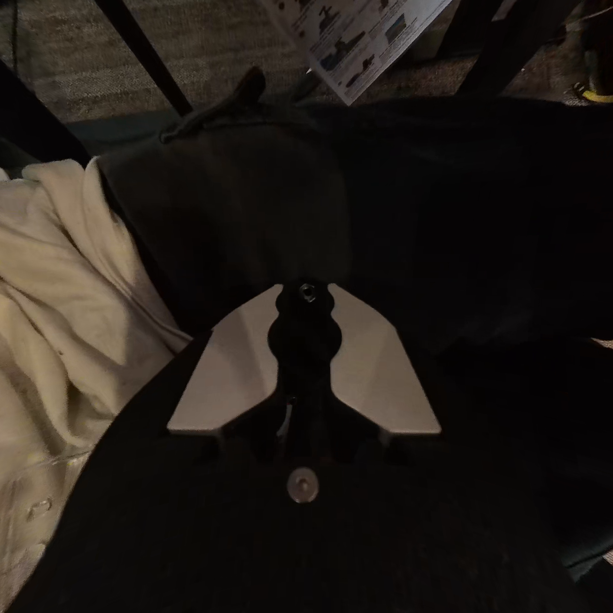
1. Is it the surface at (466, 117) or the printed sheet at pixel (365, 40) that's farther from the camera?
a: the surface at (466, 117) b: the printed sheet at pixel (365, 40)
b
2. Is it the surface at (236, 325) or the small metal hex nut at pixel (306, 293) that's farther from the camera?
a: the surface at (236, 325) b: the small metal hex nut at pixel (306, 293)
b
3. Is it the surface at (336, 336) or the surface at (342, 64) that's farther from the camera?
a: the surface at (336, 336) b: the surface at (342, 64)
b
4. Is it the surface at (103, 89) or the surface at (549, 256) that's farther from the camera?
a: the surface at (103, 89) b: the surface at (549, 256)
a
